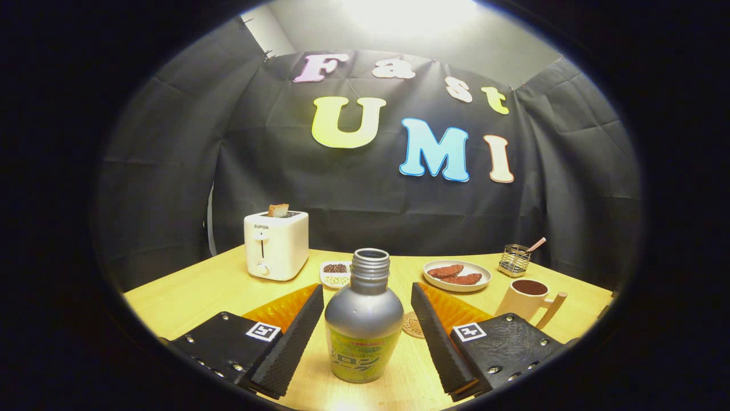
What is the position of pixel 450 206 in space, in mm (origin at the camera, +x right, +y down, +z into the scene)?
(339, -31, 737)

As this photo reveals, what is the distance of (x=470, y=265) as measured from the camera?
0.49 meters

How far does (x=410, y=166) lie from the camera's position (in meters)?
0.71

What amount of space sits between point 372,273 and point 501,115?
1267mm

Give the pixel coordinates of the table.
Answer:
(188,291)

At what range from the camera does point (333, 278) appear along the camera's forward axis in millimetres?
407

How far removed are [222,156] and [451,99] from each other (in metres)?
1.19

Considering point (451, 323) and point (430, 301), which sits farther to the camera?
point (430, 301)

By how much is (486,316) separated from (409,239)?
650 mm

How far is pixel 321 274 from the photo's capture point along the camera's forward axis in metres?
0.41

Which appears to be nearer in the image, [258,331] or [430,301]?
[258,331]

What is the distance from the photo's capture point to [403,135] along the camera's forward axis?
0.70 metres

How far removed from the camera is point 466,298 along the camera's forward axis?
335 millimetres

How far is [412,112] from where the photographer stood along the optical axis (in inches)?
28.04

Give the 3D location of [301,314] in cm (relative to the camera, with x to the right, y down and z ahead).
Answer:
(-4.3, 7.4, 9.6)

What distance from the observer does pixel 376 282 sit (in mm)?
118

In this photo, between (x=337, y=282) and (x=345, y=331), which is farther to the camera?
(x=337, y=282)

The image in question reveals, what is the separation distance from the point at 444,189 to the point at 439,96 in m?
0.57
